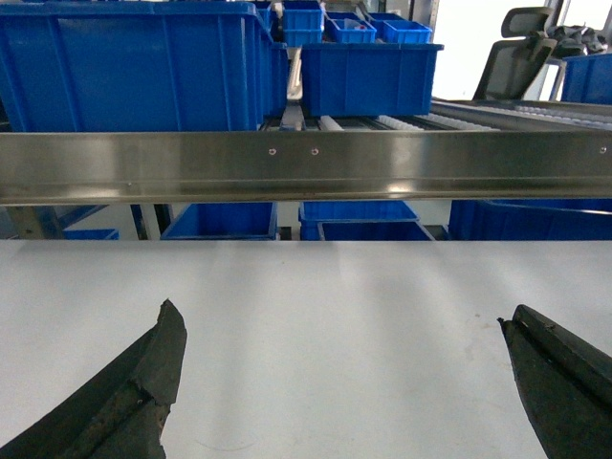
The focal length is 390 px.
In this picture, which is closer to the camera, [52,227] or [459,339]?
[459,339]

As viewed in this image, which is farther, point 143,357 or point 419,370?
point 419,370

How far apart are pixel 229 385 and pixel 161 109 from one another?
357 millimetres

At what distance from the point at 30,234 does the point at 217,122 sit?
48.4 cm

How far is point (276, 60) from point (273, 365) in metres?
0.733

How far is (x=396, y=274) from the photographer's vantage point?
0.555 m

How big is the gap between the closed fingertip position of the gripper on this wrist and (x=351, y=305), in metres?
0.404

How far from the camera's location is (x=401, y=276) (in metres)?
0.551

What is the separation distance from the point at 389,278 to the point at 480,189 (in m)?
0.192

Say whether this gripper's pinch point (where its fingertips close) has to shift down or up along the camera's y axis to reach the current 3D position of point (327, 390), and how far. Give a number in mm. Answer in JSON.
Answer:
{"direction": "down", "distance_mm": 128}

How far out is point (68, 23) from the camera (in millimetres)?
461

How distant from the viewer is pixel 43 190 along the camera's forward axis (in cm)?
53.7

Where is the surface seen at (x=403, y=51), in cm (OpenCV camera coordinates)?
(20.8, -44.5, 91.6)

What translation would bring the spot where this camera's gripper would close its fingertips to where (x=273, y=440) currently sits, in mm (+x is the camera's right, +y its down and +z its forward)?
(-45, 154, 240)

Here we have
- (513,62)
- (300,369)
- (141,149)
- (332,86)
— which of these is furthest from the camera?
(513,62)

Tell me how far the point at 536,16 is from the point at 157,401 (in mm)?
2208

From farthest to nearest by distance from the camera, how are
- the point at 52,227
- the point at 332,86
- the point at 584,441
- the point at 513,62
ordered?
1. the point at 513,62
2. the point at 332,86
3. the point at 52,227
4. the point at 584,441

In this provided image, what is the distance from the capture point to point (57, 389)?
1.265 ft

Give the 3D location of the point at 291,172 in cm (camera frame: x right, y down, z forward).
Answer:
(-3.3, -9.2, 54.0)

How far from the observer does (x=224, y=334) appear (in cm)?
45.1

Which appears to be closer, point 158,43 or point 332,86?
point 158,43

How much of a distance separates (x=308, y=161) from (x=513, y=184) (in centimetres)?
30.6

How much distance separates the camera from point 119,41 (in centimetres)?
47.1

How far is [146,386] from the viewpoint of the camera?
0.275ft

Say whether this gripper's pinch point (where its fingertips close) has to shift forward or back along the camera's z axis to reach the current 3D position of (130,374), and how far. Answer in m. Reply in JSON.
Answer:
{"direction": "back", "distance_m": 0.022}

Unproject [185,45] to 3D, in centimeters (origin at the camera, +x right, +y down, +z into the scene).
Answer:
(-15.8, -23.7, 47.4)

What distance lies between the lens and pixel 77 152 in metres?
0.512
